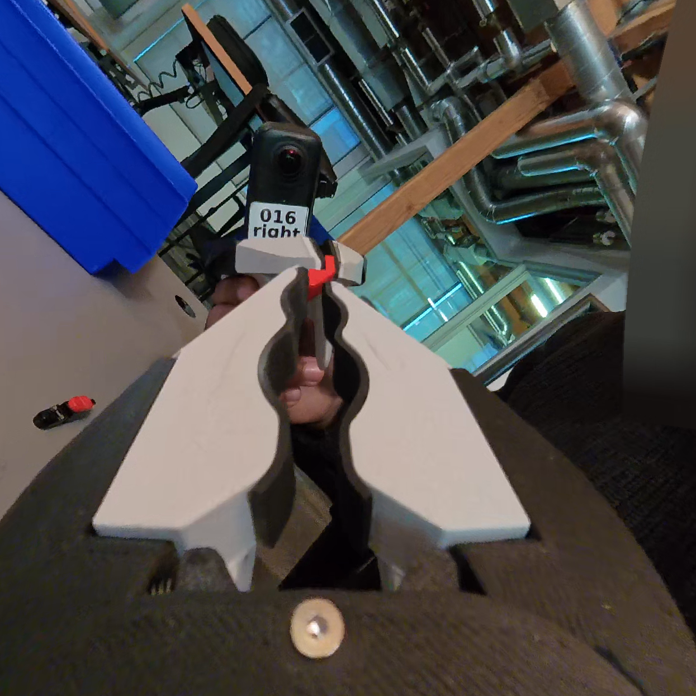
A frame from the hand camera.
- Camera-to-surface at (548, 90) range? (Unit: centimeters) Round it.
- 280cm
- Camera-to-surface at (610, 9) range? (Unit: centimeters) Round it.
- 273cm
- Camera-to-surface at (115, 315) range? (Unit: centimeters) Round it.
- 35cm
- Camera-to-surface at (358, 350) range? (Unit: centimeters) Round it.
- 10cm
- Camera-to-surface at (582, 353) range? (Unit: centimeters) Round it.
- 31cm
- Camera-to-surface at (326, 543) range? (Unit: centimeters) Round it.
- 40cm
- What's the straight distance from the surface at (610, 9) over to the surface at (115, 315)? (Unit: centimeters) Round it.
- 362cm
- Calculate the distance from the surface at (582, 353) to the surface at (10, 278). (Unit: centimeters) Round it.
- 36cm
